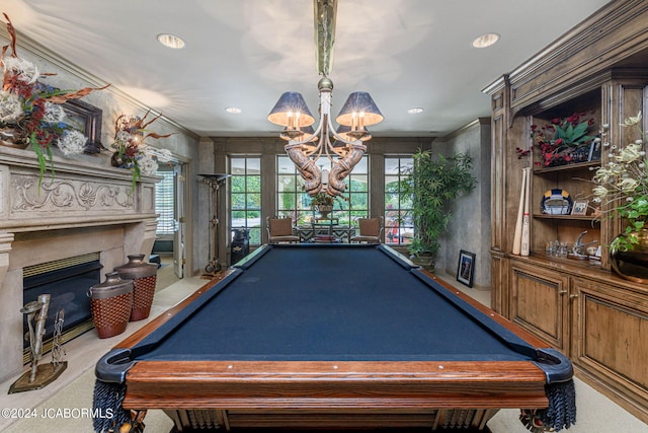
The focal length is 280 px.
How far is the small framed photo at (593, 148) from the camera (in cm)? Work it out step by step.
Endpoints: (597, 137), (593, 160)
True span: about 18.9 cm
Span in the image = sqrt((597 - 593)^2 + (160 - 137)^2) = 23 px
Distance from the camera = focal length * true span / span in the image = 280 * 18.9 / 23 = 230.1 cm
